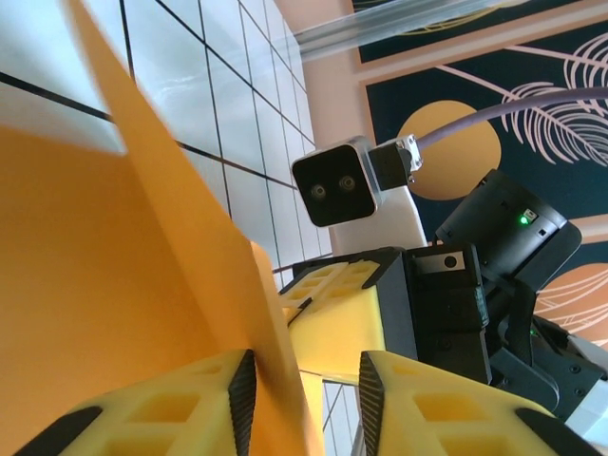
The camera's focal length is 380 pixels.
The estimated depth of pixel (x=301, y=108) from the camera is sixty-four centimetres.
The distance from the camera to pixel (x=447, y=318) is eighteen centimetres.
Pixel (x=483, y=393) appears at a camera distance of seven centimetres.
Given pixel (x=355, y=134) and pixel (x=350, y=167), the farther one from the lens is pixel (x=355, y=134).
Between pixel (x=254, y=133) and pixel (x=395, y=52), the object deeper in the scene is pixel (x=395, y=52).
